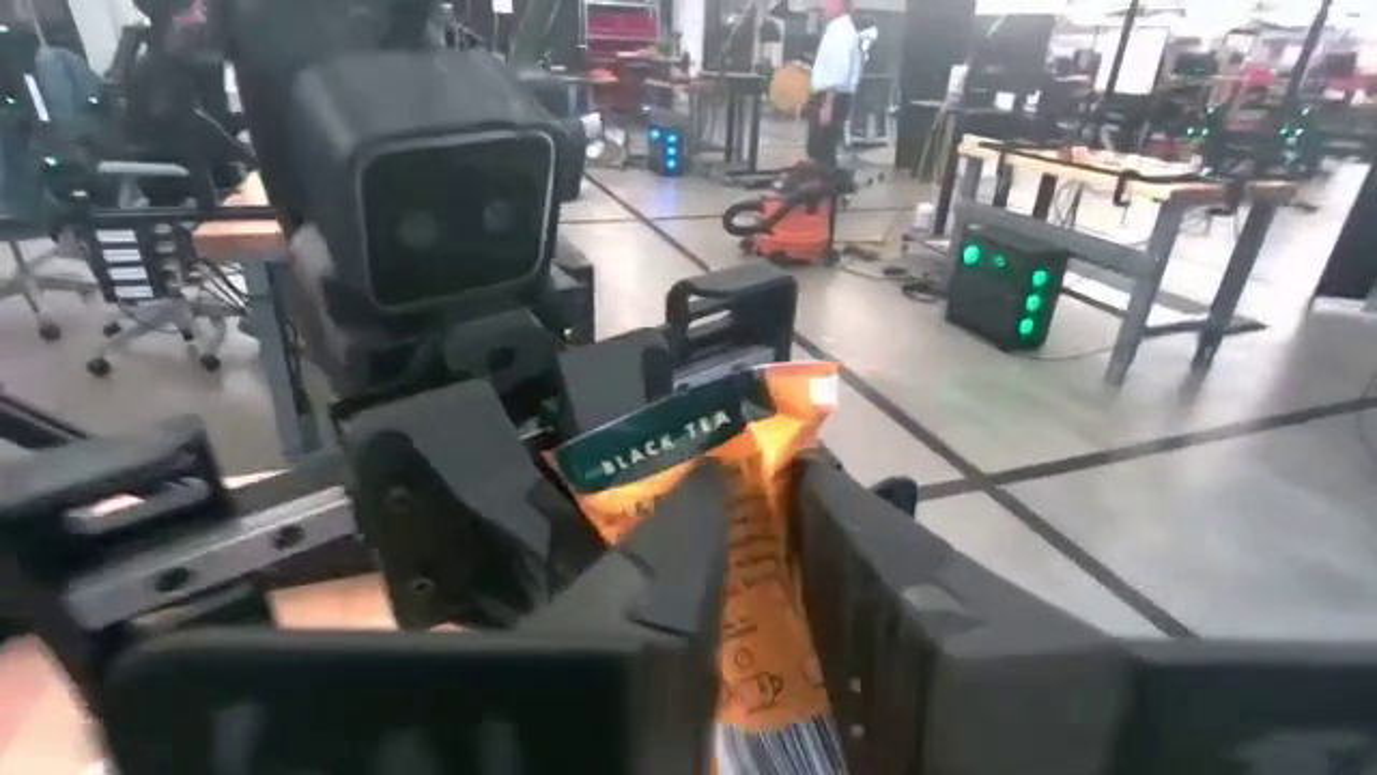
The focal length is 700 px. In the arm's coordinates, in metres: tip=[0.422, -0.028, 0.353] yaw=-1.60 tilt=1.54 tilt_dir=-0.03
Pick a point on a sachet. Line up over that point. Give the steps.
Sachet: at (743, 541)
Going straight down, the gripper lands at: (755, 505)
Gap right in the image ≈ -0.002 m
Gap up in the image ≈ -0.006 m
Image right, in the arm's axes = (cos(yaw), sin(yaw)) = (cos(-1.60), sin(-1.60)) = (-0.029, -1.000)
Image up, in the arm's axes = (-sin(yaw), cos(yaw)) = (1.000, -0.029)
Move = gap right · image right + gap up · image up = -0.002 · (-0.029, -1.000) + (-0.006) · (1.000, -0.029) = (-0.006, 0.002) m
New position = tip + move = (0.422, -0.028) + (-0.006, 0.002) = (0.416, -0.026) m
Length of the move = √((-0.006)² + 0.002²) = 0.006 m
Lined up before the move (within 0.02 m)? 0.006 < 0.02, so yes
